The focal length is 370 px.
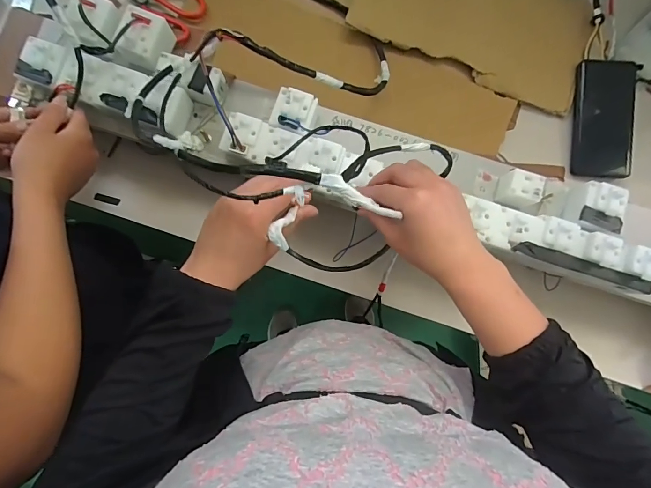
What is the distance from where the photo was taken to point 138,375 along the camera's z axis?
0.307 metres

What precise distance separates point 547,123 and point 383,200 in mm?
369

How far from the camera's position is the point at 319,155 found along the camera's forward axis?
0.411 metres

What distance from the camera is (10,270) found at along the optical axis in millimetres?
328

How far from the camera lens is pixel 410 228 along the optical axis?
0.330 meters

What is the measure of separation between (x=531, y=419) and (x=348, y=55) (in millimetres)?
495

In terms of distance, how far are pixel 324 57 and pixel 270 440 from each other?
19.89 inches

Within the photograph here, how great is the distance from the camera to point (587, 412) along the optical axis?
0.286 metres

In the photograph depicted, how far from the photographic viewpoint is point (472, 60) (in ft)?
1.774

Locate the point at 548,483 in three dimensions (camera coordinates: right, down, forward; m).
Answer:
(0.118, 0.126, 0.196)

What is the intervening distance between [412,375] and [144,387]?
23.7 centimetres

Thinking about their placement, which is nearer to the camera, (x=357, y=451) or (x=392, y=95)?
(x=357, y=451)

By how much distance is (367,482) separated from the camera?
0.191 m

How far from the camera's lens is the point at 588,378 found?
300mm

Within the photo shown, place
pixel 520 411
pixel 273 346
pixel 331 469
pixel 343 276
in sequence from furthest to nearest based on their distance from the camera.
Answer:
pixel 343 276, pixel 273 346, pixel 520 411, pixel 331 469

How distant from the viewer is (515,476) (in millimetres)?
196

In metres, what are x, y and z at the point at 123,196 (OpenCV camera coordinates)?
(-0.283, -0.066, 0.522)

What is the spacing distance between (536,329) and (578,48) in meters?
0.472

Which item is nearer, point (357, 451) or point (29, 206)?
point (357, 451)

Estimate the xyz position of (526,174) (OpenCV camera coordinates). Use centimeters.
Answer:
(22.5, -7.7, 41.6)

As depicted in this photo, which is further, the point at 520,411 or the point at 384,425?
the point at 520,411

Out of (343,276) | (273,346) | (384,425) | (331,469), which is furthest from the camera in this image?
(343,276)

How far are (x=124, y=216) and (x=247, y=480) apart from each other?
0.438 meters
